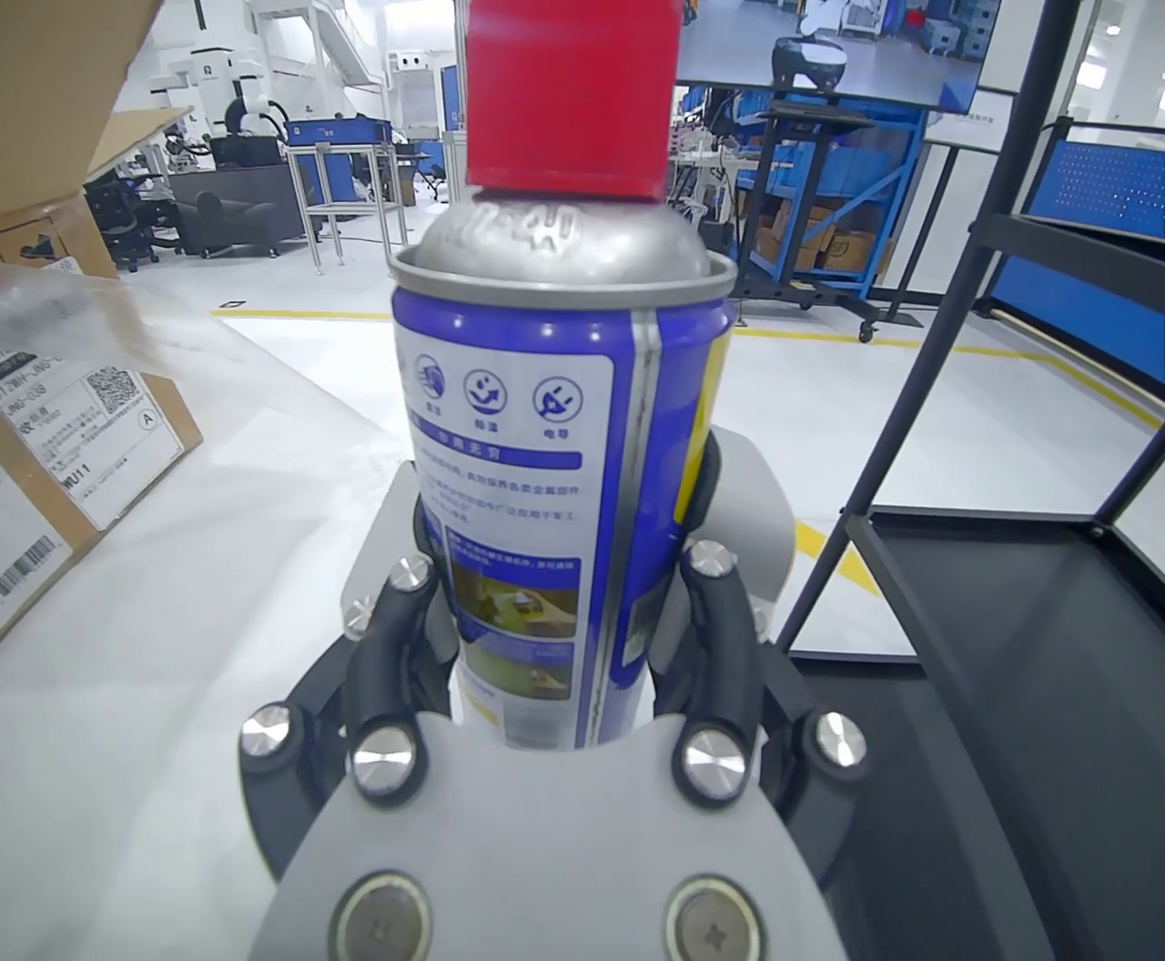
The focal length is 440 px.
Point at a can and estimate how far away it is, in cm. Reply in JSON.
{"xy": [564, 338], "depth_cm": 6.1}
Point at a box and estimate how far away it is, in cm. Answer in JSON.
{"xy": [851, 248], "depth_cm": 256.9}
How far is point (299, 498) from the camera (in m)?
0.258
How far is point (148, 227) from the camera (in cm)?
327.6
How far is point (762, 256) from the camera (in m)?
2.855
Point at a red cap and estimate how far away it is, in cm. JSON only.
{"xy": [572, 88], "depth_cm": 5.8}
